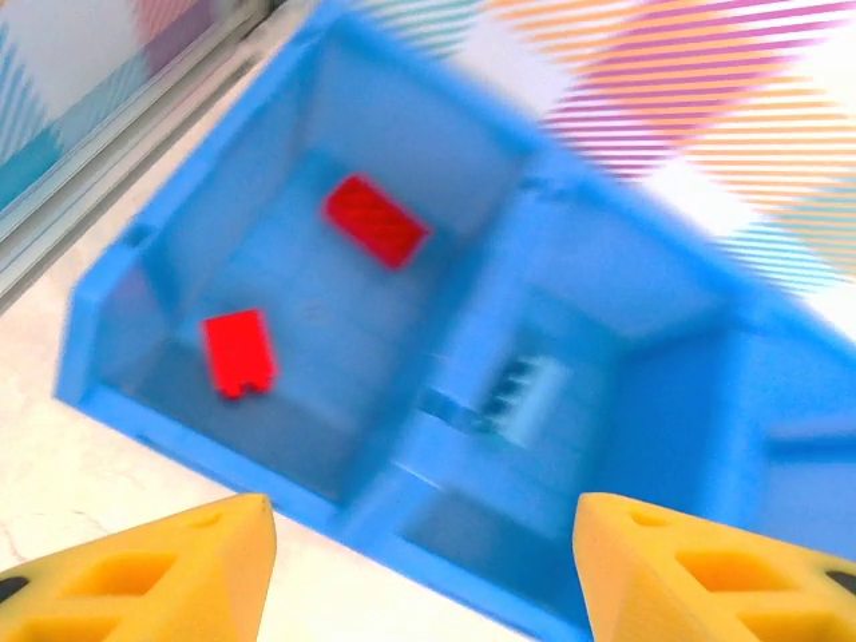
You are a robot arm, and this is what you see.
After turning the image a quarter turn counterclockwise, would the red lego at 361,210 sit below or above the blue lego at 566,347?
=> below
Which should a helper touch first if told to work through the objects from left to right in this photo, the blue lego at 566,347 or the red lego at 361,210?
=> the red lego
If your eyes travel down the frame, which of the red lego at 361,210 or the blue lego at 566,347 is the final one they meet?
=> the blue lego
